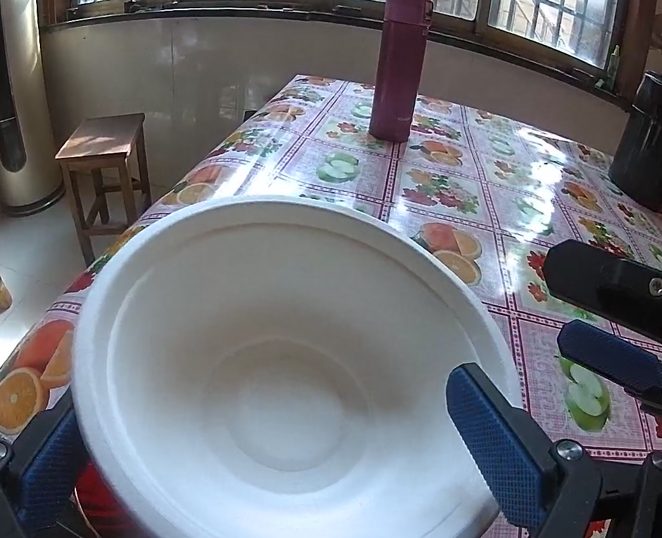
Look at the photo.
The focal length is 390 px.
distance camera the spot at 236,57
A: 278.5 cm B: 135.3 cm
Answer: B
Find the depth of the spot at 406,463.
A: 6.6 cm B: 13.2 cm C: 9.3 cm
Answer: B
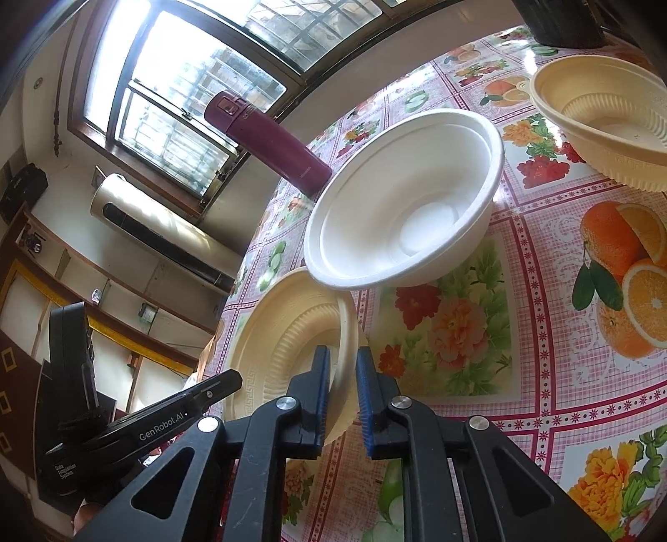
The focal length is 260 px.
distance camera the spot at 416,318
A: 15.6 cm B: 5.5 cm C: 9.2 cm D: 26.2 cm
Answer: A
Find the depth of the spot at 245,101.
A: 41.8 cm B: 28.5 cm
Answer: B
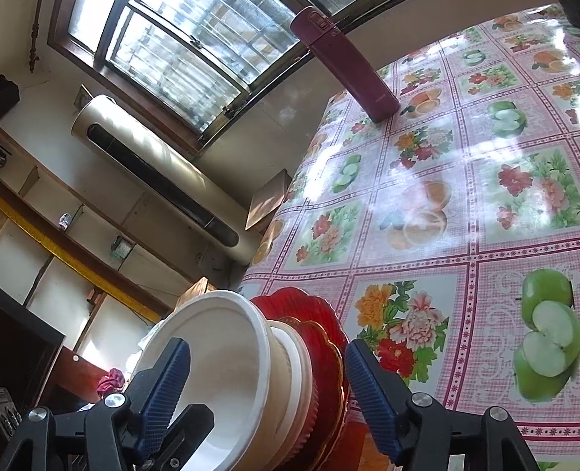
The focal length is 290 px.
distance camera the spot at 110,355
A: 325.3 cm B: 160.7 cm
Answer: B
Find the depth of the spot at 217,277.
A: 801.9 cm B: 228.2 cm C: 427.8 cm
Answer: B
